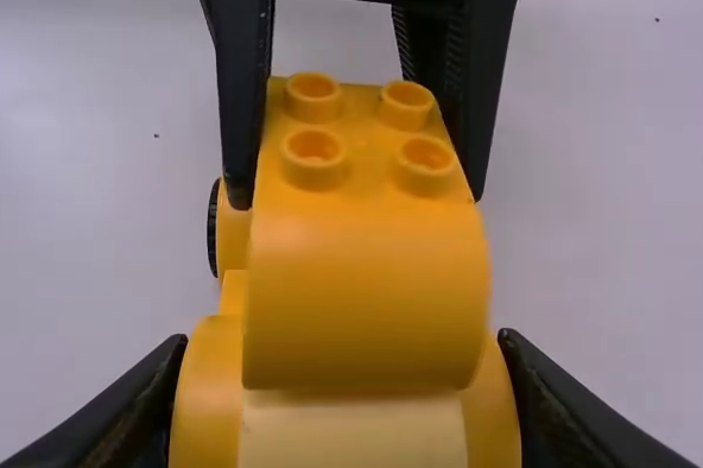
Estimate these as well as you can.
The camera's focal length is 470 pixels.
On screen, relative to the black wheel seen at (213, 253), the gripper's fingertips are lower.
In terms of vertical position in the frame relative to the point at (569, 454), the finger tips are further up.
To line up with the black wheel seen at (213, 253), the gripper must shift left.
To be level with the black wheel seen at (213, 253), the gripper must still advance 1 inch.
